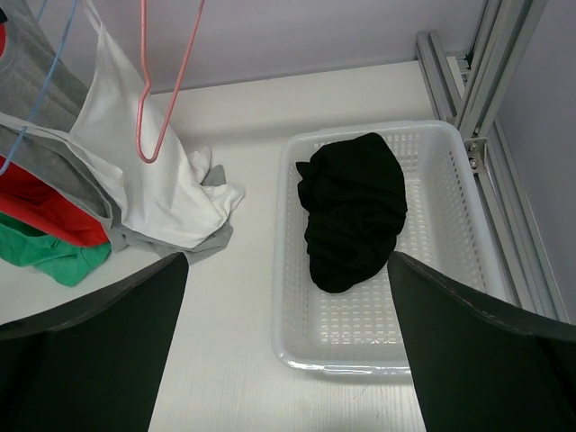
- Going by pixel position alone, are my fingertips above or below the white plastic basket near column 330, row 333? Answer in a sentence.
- In the image, the fingertips are above the white plastic basket near column 330, row 333.
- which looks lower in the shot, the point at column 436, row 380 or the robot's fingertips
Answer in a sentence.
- The point at column 436, row 380 is lower in the shot.
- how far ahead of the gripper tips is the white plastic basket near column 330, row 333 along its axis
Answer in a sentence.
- The axial distance from the jaws to the white plastic basket is 11.3 cm.
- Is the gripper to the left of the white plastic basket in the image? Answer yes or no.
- Yes
